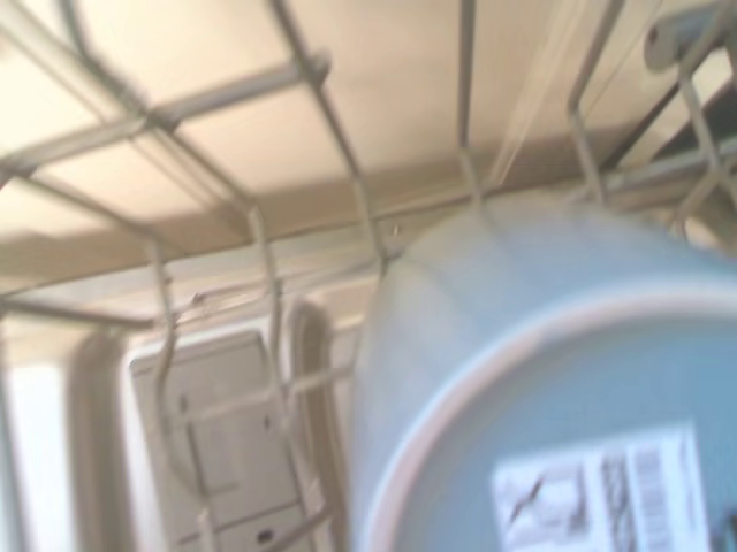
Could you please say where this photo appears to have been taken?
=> It appears to have been taken at the wire rack of an open dishwasher.
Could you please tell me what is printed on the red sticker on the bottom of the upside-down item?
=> The sticker is white, with a barcode.
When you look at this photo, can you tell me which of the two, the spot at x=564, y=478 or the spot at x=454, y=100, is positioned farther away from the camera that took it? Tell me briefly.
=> The spot at x=454, y=100 is the farther one.
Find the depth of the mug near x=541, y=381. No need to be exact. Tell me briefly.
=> 86 mm or so.
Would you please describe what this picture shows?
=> A pale blue, round-bottomed piece of dishware with a white barcode sticker sits upside down in a wire rack, with the inside of a dishwasher door visible behind it.
